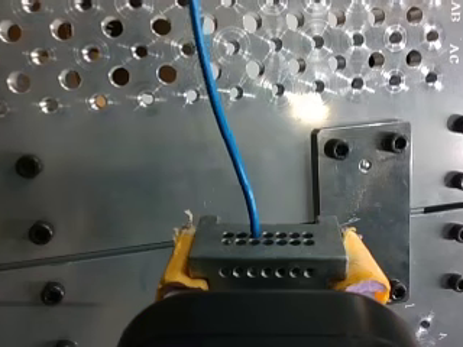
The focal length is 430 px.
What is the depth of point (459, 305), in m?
0.256
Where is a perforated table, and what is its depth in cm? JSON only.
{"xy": [61, 165], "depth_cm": 19.1}
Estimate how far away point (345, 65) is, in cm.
20.9
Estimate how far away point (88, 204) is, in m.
0.198
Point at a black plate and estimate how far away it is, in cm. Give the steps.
Location: (363, 195)
Endpoints: (313, 203), (408, 203)
Apparent span = 408 - 313 = 95 px
Real span: about 5.1 cm
Distance = focal length * real span / apparent span = 430 * 5.1 / 95 = 23.1 cm
